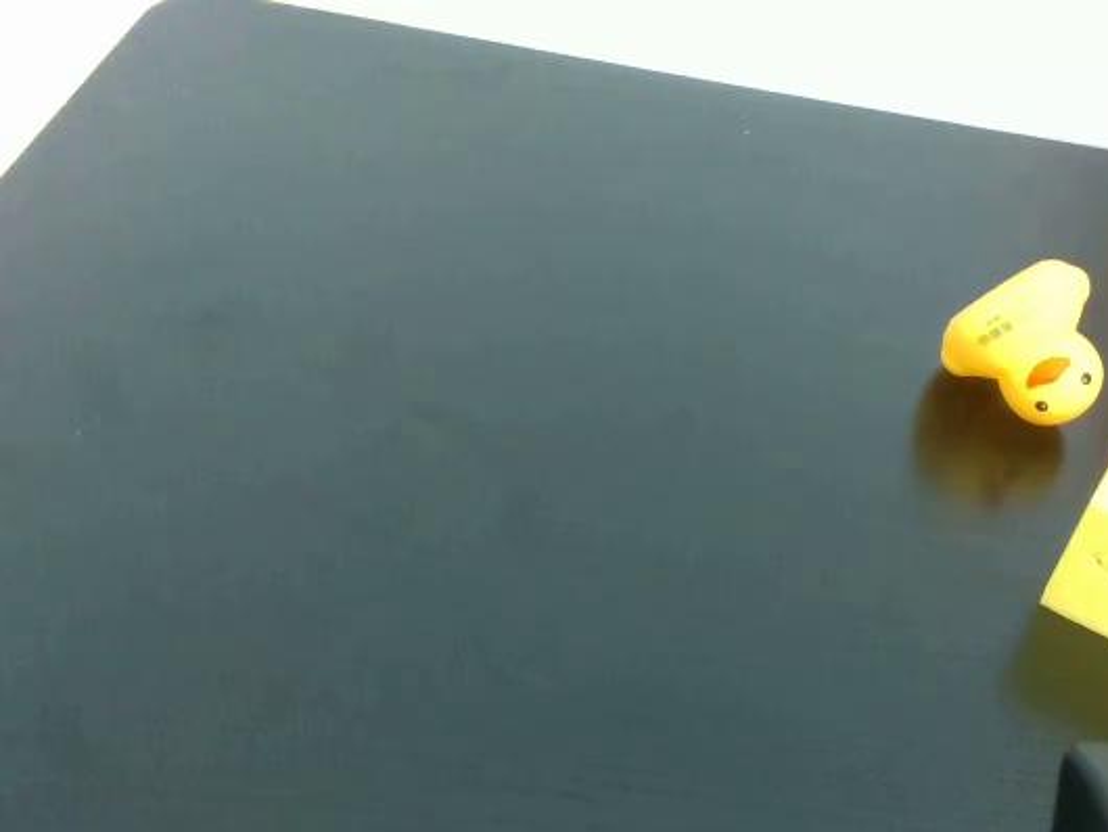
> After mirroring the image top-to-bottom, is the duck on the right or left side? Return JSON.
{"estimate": "right"}
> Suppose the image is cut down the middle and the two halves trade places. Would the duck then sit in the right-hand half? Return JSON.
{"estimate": "no"}
